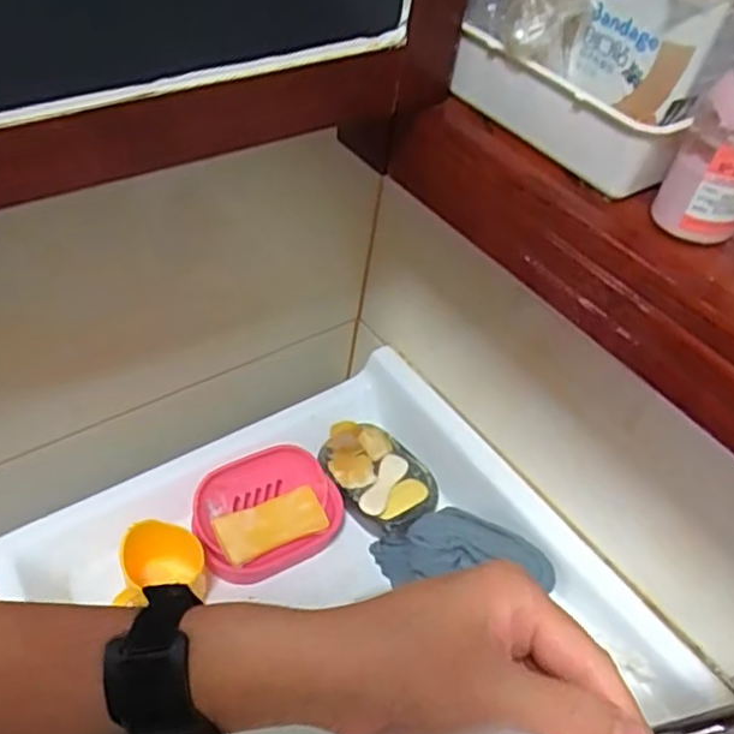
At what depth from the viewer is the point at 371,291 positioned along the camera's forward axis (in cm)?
85.6

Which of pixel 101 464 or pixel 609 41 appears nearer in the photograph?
pixel 609 41

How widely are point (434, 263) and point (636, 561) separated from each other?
352 millimetres

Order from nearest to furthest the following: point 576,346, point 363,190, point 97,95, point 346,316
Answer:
point 97,95 < point 576,346 < point 363,190 < point 346,316

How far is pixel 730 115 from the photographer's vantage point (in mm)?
388

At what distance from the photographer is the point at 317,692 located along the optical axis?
10.36 inches

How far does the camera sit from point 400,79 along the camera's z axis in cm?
48.0

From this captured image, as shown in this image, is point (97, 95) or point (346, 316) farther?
point (346, 316)

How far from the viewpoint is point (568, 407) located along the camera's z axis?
69.5 cm

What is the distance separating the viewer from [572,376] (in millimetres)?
680

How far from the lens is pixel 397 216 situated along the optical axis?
2.501ft

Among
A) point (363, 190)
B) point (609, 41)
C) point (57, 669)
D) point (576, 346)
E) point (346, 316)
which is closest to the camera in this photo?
point (57, 669)

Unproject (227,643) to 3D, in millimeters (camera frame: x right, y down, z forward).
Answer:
(-56, 112, 272)

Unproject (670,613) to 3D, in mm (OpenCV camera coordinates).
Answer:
(264, 218, 639)

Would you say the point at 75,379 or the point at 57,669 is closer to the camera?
the point at 57,669

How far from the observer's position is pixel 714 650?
0.61 m

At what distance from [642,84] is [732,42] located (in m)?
0.04

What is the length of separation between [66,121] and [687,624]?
23.98 inches

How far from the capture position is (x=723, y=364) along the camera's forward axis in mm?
387

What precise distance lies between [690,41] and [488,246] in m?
0.15

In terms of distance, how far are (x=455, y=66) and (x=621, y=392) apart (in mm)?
297

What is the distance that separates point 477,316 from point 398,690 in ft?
1.81

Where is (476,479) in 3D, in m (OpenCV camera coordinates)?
(0.115, 0.124, 0.777)
